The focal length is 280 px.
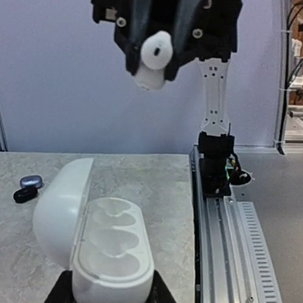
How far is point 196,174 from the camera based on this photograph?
0.770 m

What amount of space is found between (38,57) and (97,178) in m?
0.471

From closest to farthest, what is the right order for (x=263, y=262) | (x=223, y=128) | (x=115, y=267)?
(x=115, y=267)
(x=263, y=262)
(x=223, y=128)

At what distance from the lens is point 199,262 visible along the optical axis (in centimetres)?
47.2

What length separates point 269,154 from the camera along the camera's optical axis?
2.820ft

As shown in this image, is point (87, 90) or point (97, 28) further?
point (87, 90)

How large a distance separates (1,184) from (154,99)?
1.767ft

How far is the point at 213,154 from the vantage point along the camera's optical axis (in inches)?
26.40

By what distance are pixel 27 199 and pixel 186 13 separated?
651mm

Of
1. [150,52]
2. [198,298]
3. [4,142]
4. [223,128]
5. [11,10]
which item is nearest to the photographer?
[150,52]

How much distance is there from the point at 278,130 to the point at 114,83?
566 millimetres

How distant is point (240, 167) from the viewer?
79.1 centimetres

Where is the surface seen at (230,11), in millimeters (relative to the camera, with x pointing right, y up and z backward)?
(57, 93, -171)

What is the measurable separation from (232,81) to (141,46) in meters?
0.798

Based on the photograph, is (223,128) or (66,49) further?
(66,49)

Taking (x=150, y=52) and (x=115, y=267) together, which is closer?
(x=115, y=267)

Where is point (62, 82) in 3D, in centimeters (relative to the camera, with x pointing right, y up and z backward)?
(-29.6, 23.3, -88.8)

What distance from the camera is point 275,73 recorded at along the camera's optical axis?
81.6cm

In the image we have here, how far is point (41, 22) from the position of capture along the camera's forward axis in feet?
2.657

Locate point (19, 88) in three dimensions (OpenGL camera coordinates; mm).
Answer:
(-473, 228, -910)

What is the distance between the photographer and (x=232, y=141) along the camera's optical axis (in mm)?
668

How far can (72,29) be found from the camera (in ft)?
2.671
